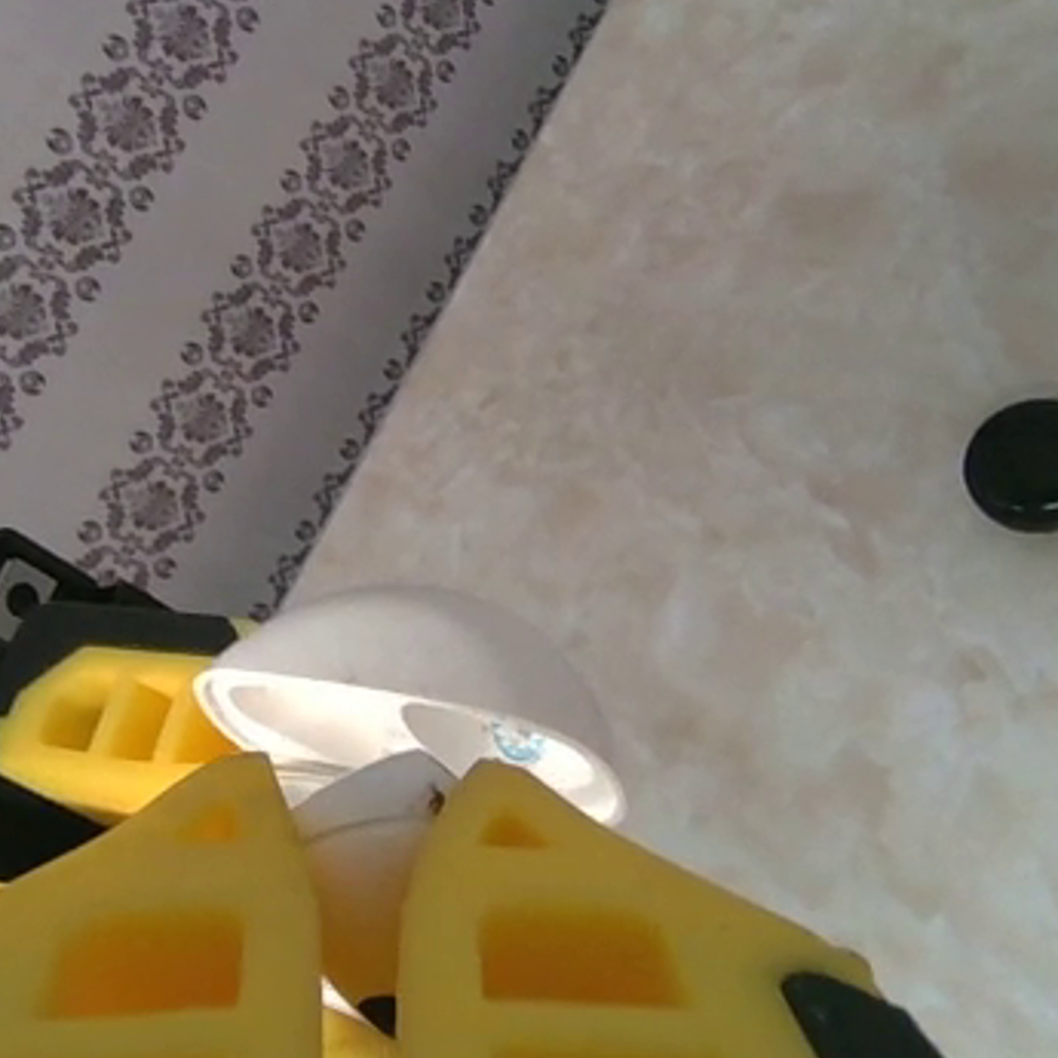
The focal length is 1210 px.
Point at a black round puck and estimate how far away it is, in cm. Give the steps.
Location: (1041, 464)
Edges: (1041, 400), (1041, 532)
Size in pixels = 532 − 400 = 132 px
True size ≈ 4.8 cm
Depth = focal length × true size / size in pixels = 1210 × 4.8 / 132 = 44.0 cm
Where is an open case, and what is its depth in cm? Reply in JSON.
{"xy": [421, 709], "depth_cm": 11.8}
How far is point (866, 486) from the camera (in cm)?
48.2
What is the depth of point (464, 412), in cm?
67.3
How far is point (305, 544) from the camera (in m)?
0.786
